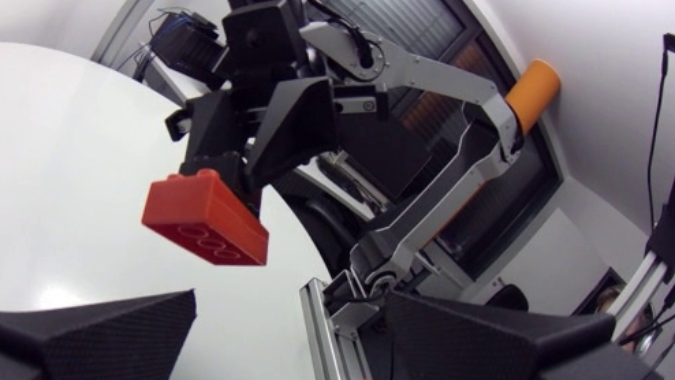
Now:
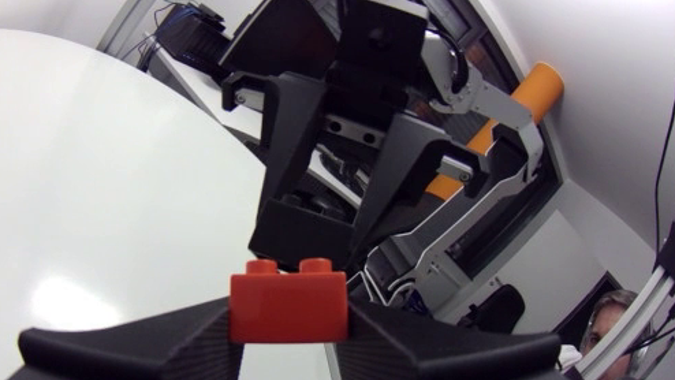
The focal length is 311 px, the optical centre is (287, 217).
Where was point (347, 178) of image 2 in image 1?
[349, 183]
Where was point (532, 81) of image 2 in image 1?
[528, 78]
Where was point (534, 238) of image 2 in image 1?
[536, 237]
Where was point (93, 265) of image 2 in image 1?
[80, 263]
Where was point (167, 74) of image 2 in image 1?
[162, 83]
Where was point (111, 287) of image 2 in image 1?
[96, 283]
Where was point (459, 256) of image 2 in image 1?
[461, 257]
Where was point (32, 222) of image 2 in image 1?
[25, 222]
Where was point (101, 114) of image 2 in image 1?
[94, 122]
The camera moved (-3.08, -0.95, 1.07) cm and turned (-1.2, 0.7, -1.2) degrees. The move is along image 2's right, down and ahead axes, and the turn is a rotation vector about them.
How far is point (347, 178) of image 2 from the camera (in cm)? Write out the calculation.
Same point in image 1: (349, 183)
Lens distortion: small
Without the rotation = (349, 183) rotated by (1.2, -0.7, 1.2) degrees = (346, 178)
Shift in x = 346 - 347 = -1 px, too small to triangulate
Depth: about 171.0 cm
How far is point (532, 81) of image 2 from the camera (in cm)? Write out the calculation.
Same point in image 1: (528, 78)
Lens distortion: too large to triangulate
Depth: about 183.0 cm
